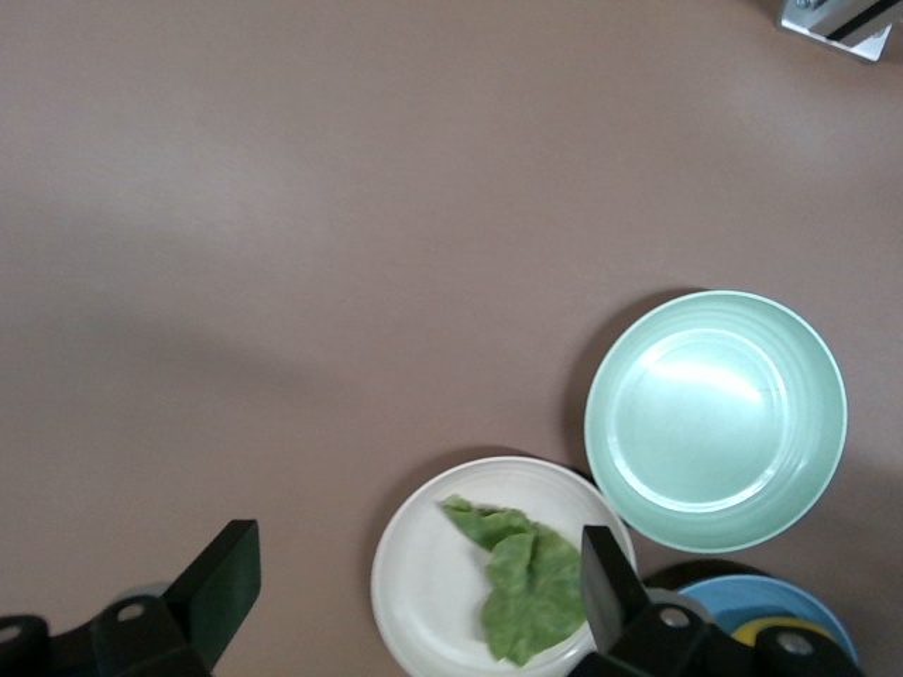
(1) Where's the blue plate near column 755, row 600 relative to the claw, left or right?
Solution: Right.
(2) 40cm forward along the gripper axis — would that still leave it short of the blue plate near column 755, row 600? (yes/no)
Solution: No.
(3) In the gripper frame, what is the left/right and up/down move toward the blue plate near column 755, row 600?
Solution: Right: 24.2cm, then down: 15.8cm.
